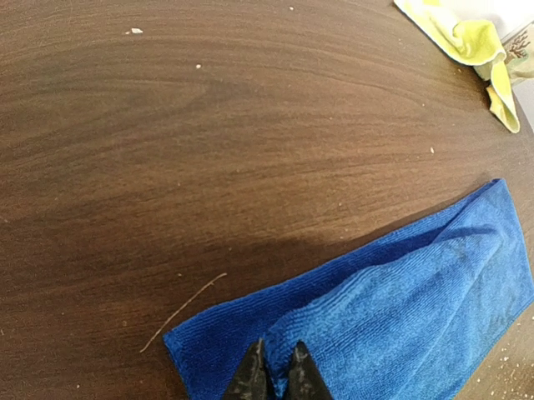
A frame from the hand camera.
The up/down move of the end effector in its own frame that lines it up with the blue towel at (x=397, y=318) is 2.3 centimetres down.
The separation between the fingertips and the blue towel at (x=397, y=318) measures 7.8 centimetres.
